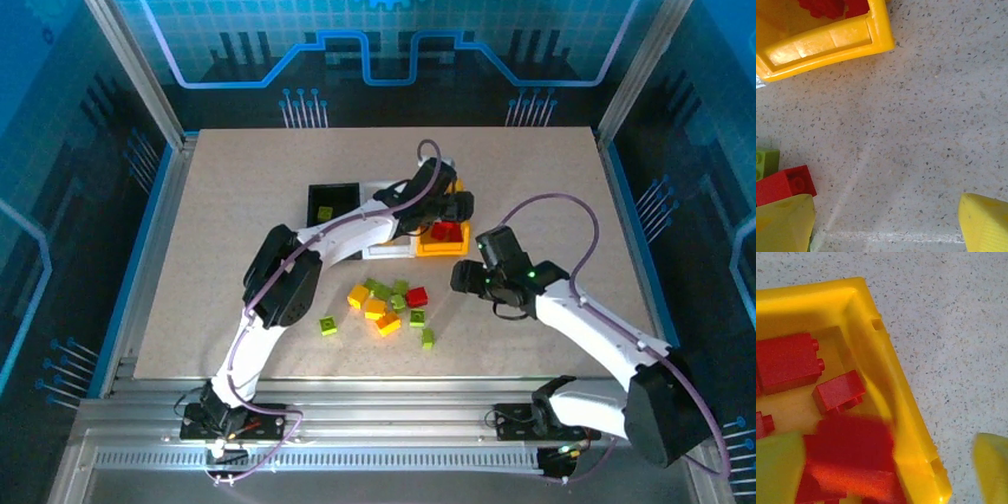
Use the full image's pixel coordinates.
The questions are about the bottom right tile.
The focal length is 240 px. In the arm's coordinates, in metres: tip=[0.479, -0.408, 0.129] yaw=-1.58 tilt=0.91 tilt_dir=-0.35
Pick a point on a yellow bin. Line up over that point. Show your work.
Yellow bin: at (873, 352)
Going straight down, the gripper lands at: (854, 445)
Gap right in the image ≈ 0.006 m
Gap up in the image ≈ 0.055 m
Image right, in the arm's axes = (cos(yaw), sin(yaw)) = (cos(-1.58), sin(-1.58)) = (-0.009, -1.000)
Image up, in the arm's axes = (-sin(yaw), cos(yaw)) = (1.000, -0.009)
Move = gap right × image right + gap up × image up = 0.006 × (-0.009, -1.000) + 0.055 × (1.000, -0.009) = (0.055, -0.006) m
New position = tip + move = (0.479, -0.408) + (0.055, -0.006) = (0.534, -0.414) m
Length of the move = √(0.055² + (-0.006)²) = 0.055 m
Lined up already (within 0.02 m)? 0.055 ≥ 0.02, so no
